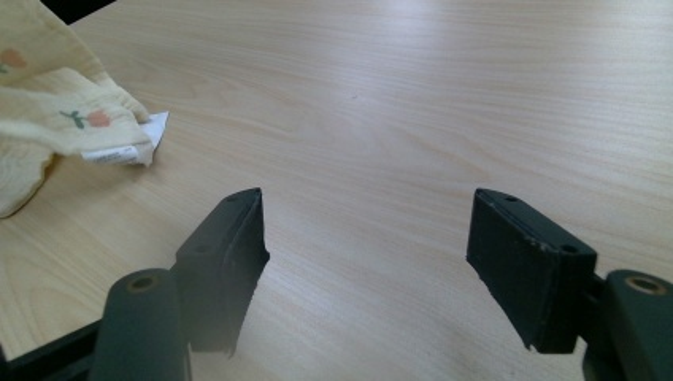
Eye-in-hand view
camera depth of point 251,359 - 140 millimeters
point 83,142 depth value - 228 millimeters
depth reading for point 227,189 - 209 millimeters
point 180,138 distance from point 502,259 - 237 millimeters
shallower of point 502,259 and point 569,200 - Point 502,259
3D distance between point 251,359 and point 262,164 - 116 millimeters
